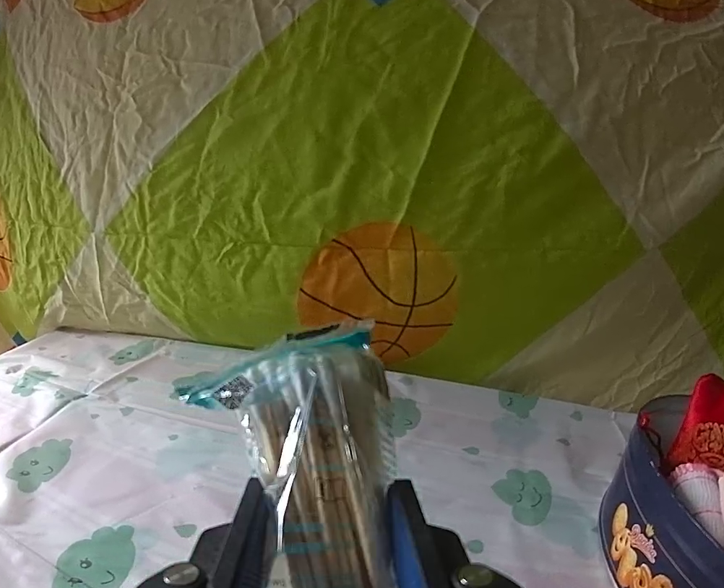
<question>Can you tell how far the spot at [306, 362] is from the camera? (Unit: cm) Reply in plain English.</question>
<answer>The spot at [306, 362] is at a depth of 12 cm.</answer>
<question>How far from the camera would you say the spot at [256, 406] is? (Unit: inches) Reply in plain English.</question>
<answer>The distance between the lens and the spot at [256, 406] is 5 in.</answer>
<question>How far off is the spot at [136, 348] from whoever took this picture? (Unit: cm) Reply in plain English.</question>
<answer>From the viewpoint of this photo, the spot at [136, 348] is 46 cm away.</answer>
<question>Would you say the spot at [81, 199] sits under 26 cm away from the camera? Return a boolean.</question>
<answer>False</answer>
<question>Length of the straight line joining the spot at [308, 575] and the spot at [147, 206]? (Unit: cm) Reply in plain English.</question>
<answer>The spot at [308, 575] and the spot at [147, 206] sit about 42 cm from each other.</answer>
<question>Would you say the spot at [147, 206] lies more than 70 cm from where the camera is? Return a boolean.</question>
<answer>False</answer>
